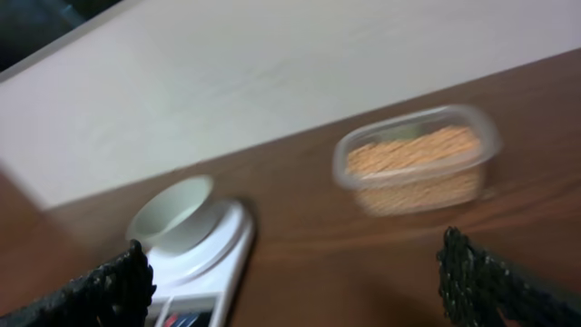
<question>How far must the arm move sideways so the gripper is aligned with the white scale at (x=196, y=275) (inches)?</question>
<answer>left 4.3</answer>
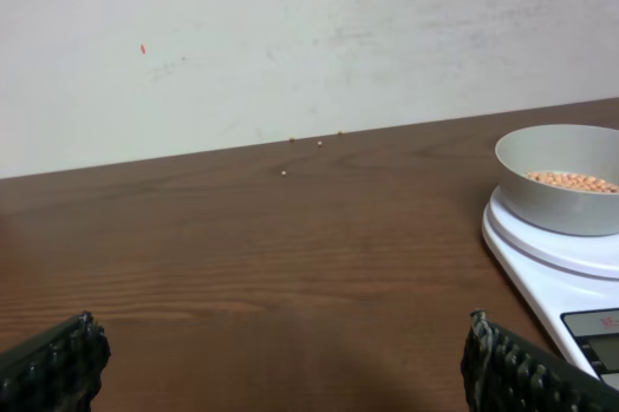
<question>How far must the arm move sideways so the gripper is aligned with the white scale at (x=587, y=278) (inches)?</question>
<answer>right 8.3</answer>
